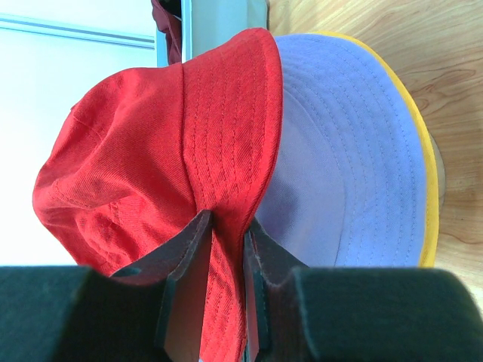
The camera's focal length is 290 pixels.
(1) How far to the left or right of where the gripper is pointing is the yellow cloth near (428, 253)?
[A] 11.3 centimetres left
[B] 11.3 centimetres right
Solution: B
(2) Tell me how much farther the gripper must advance to line up with the red hat near (161, 145).
[A] 6.0 centimetres
[B] 3.0 centimetres
[C] 1.5 centimetres
Solution: B
(3) gripper has to go left to reach the red hat near (161, 145)?
[A] Yes
[B] No
Solution: A
